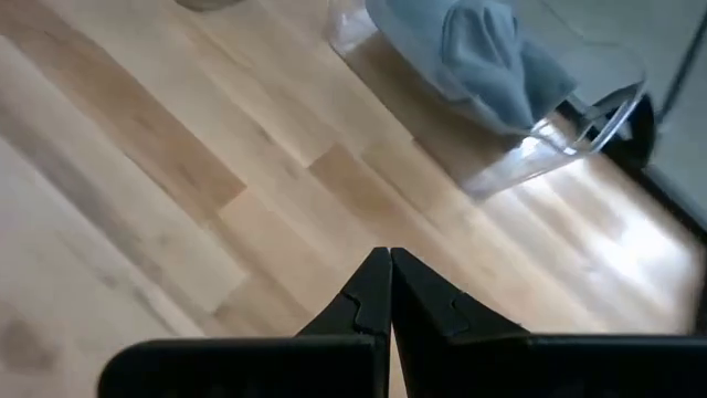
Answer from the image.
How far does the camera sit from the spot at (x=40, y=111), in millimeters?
About 242 mm from the camera.
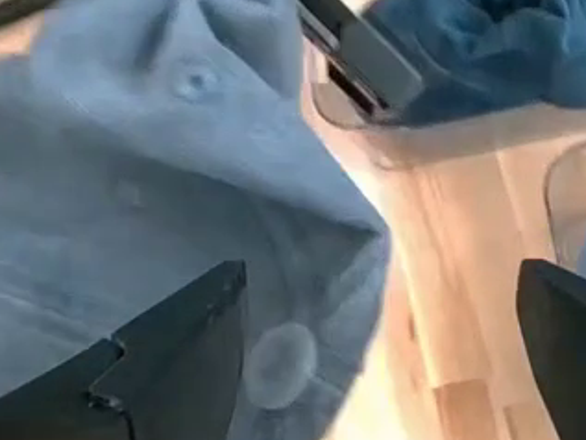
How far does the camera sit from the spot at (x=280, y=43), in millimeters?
About 150 mm from the camera.
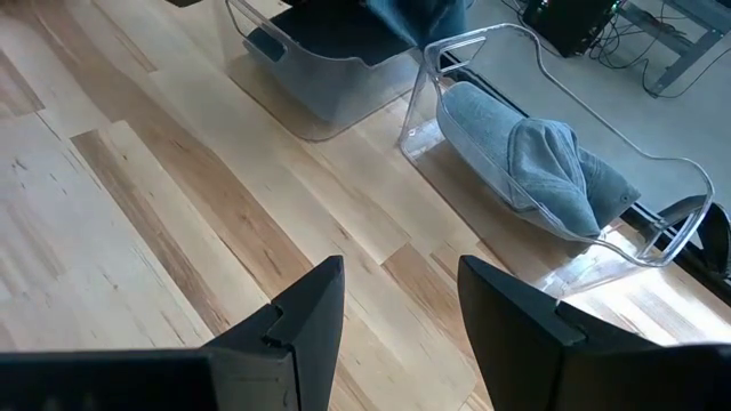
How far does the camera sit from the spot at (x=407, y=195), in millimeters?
About 371 mm from the camera.
